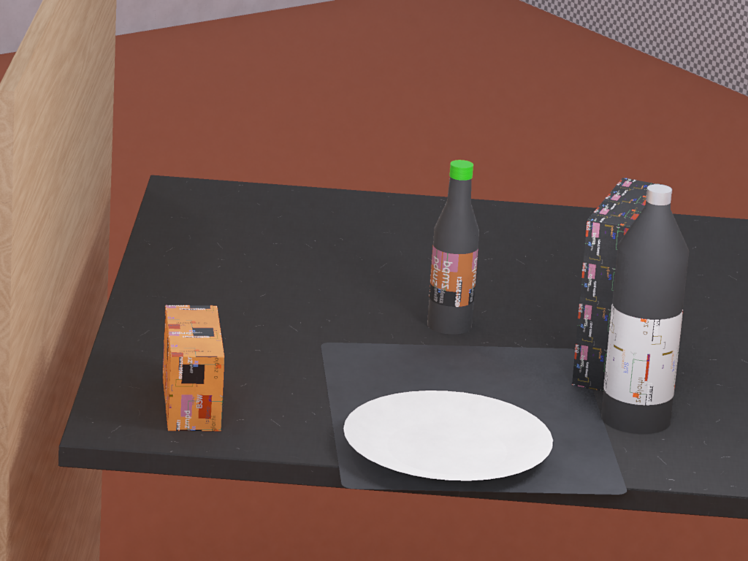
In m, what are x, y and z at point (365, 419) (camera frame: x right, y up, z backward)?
(-0.010, -0.172, -3.769)

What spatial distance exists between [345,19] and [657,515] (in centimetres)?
275.1

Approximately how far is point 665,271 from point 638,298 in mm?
49

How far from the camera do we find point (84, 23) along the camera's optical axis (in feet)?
13.517

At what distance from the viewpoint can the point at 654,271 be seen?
3737mm

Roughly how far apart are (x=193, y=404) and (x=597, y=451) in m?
0.500

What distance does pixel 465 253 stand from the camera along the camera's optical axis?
4.038m

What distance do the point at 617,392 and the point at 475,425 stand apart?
0.600 ft

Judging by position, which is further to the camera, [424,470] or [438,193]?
[438,193]

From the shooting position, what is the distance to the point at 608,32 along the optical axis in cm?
761.9

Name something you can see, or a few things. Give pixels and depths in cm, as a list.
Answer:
- box (193, 368): 371.5 cm

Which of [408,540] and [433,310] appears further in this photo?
[408,540]

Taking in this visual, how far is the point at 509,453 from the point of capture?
12.238 feet

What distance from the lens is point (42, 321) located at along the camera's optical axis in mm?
3918

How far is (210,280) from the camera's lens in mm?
4200

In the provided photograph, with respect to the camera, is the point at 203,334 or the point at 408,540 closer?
the point at 203,334

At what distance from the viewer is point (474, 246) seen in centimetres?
404.4

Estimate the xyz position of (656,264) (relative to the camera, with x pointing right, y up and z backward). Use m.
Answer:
(0.345, 0.020, -3.733)
